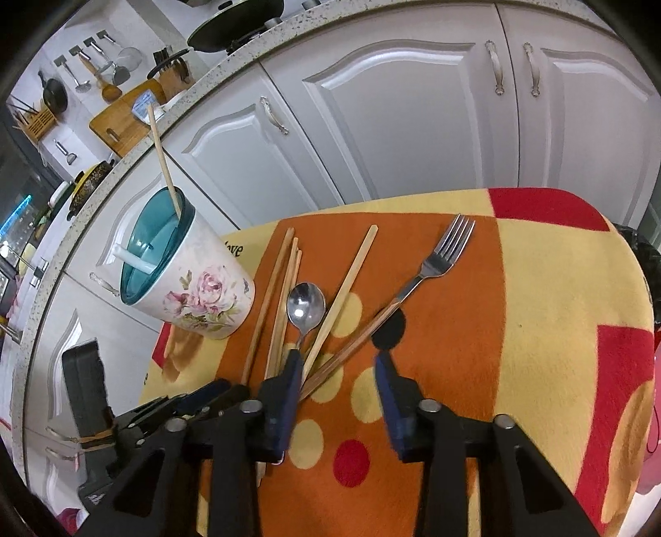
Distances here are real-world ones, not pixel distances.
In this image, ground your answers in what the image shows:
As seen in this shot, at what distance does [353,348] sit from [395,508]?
0.125m

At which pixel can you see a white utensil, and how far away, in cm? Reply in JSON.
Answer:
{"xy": [134, 260], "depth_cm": 21.9}

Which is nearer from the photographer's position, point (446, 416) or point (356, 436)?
point (446, 416)

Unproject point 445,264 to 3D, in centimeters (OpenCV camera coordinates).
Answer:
(9.2, -2.4, 19.2)

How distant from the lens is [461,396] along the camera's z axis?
143 millimetres

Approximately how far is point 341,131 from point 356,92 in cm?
10.3

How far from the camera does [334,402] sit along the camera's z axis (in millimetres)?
179

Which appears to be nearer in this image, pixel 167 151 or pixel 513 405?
pixel 513 405

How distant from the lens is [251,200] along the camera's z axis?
739mm

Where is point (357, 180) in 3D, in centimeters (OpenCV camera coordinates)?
(5.9, -27.2, 57.0)

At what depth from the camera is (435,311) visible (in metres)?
0.181

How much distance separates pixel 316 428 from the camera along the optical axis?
173 millimetres

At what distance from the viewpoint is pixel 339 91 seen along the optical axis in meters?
0.370

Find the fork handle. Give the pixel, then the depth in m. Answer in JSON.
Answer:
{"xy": [359, 335], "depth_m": 0.192}

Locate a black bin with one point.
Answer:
[644, 256]

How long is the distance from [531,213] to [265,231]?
321 mm

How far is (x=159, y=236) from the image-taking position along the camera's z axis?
0.243m

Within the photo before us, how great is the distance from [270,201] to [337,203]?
212mm

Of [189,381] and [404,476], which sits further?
[189,381]

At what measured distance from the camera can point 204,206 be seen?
2.458ft
